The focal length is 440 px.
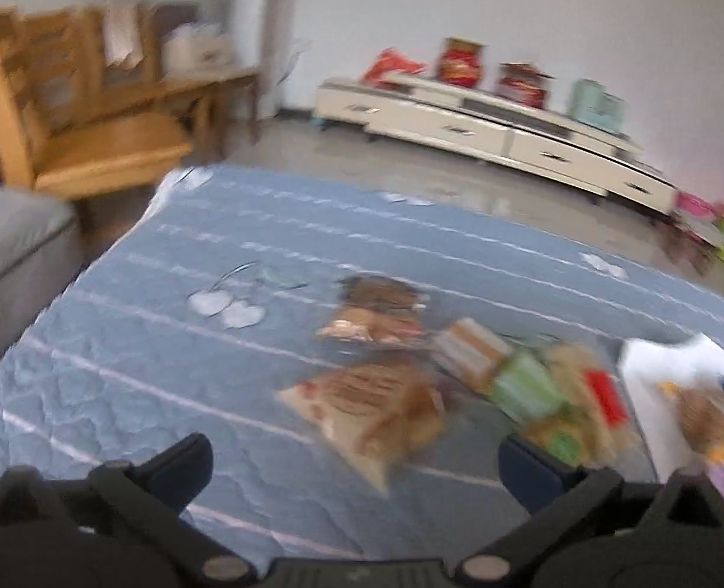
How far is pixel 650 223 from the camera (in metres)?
2.312

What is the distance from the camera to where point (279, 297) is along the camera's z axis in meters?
0.355

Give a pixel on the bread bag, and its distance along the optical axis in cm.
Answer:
(378, 412), 22.5 cm

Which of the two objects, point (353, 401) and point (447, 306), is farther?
point (447, 306)

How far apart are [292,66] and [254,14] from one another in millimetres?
468

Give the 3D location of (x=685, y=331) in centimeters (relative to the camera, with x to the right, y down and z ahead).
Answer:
(37.6, 3.3, 41.8)

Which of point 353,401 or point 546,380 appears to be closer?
point 353,401

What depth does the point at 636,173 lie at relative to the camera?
7.175ft

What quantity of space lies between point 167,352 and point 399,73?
255.1 cm

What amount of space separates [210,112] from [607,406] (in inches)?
80.58

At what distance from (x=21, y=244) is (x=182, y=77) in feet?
5.240

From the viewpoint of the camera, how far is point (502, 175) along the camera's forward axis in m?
2.448

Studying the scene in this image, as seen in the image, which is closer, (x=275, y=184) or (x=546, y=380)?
(x=546, y=380)

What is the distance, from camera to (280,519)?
0.202 meters

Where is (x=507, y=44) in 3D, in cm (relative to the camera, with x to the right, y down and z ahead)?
(85.0, -149.0, 223.9)

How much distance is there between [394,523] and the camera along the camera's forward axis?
208 millimetres

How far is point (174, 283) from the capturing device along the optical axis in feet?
1.156

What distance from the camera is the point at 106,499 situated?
0.229 feet
